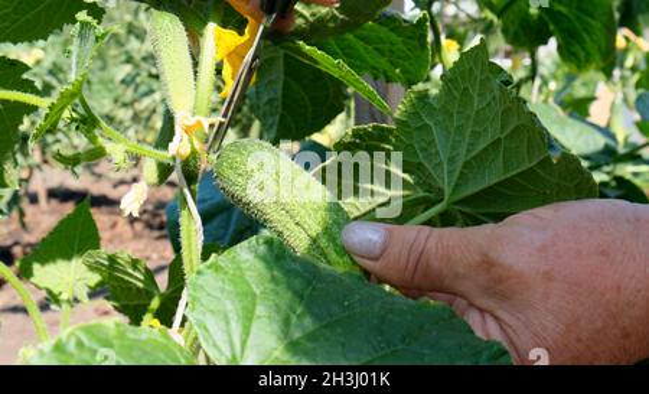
Q: What distance is there between the yellow flower @ x=234, y=48 and the surface at x=443, y=201?
[A] 231 mm
[B] 64 mm
[C] 121 mm
[D] 440 mm
A: [C] 121 mm
Q: what depth is the small cucumber @ x=284, y=199 at
[A] 592 mm
[B] 1100 mm
A: [A] 592 mm
Q: Pick the farther one: the surface at x=632, y=276 or the large green leaf @ x=318, y=315.
[A] the surface at x=632, y=276
[B] the large green leaf @ x=318, y=315
A: [A] the surface at x=632, y=276
Q: Tell me if the yellow flower @ x=234, y=48 is nearer to the camera than 1000 mm.
[A] Yes
[B] No
A: [A] Yes
Q: Given 400 mm, is the surface at x=423, y=194 nearer the camera than that?
[A] No
[B] Yes
A: [A] No
